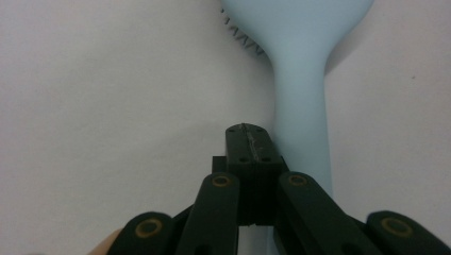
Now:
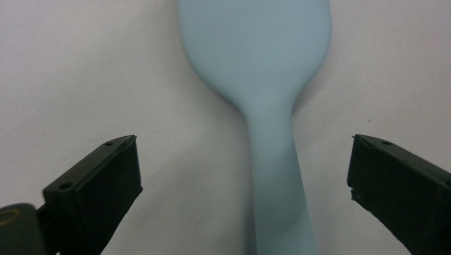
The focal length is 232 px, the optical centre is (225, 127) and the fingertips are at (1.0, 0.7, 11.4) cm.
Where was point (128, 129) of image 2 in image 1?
[150, 91]
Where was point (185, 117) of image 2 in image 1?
[212, 77]
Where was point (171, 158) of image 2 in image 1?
[198, 122]
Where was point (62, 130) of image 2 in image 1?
[79, 95]
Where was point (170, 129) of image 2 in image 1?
[196, 90]
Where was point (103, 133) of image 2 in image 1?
[124, 97]
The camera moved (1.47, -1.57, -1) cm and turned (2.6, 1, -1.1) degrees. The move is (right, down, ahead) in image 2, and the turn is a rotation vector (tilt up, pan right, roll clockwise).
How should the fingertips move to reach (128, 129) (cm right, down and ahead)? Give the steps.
In image 1: (150, 91)
Lens distortion: small
With the camera's turn undone = (150, 91) rotated by (-2.6, -1, 1.1) degrees = (147, 100)
Disparity in y = 100 − 129 = -29 px
Pixels from centre = 100 − 127 = -27 px
Depth = (focal length × move down − pixels from centre × move ahead) ÷ disparity = (232 × (-1.57) − (-27) × (-1)) ÷ (-29) = (-364.24 − 27) ÷ (-29) = -391.24 ÷ (-29) = 13.5 cm
Right of the camera = (x − centre x) × depth ÷ focal length = (128 − 225) × 13.5 ÷ 232 = -5.6 cm
Down from the camera = (y − centre y) × depth ÷ focal length = (129 − 127) × 13.5 ÷ 232 = 0.1 cm
From the fingertips = (right, down, depth) − fingertips = (-5.6, 0.1, 13.5) − (1.0, 0.7, 11.4) = (-6.6, -0.6, 2.1) cm
If I closed now, would that point be between the fingertips? no
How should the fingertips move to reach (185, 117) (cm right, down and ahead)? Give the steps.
In image 1: (212, 77)
Lens distortion: small
With the camera's turn undone = (212, 77) rotated by (-2.6, -1, 1.1) degrees = (209, 88)
Disparity in y = 88 − 117 = -29 px
Pixels from centre = 88 − 127 = -39 px
Depth = (focal length × move down − pixels from centre × move ahead) ÷ disparity = (232 × (-1.57) − (-39) × (-1)) ÷ (-29) = (-364.24 − 39) ÷ (-29) = -403.24 ÷ (-29) = 13.9 cm
Right of the camera = (x − centre x) × depth ÷ focal length = (185 − 225) × 13.9 ÷ 232 = -2.4 cm
Down from the camera = (y − centre y) × depth ÷ focal length = (117 − 127) × 13.9 ÷ 232 = -0.6 cm
From the fingertips = (right, down, depth) − fingertips = (-2.4, -0.6, 13.9) − (1.0, 0.7, 11.4) = (-3.4, -1.3, 2.5) cm
If I closed now, would that point be between the fingertips? no
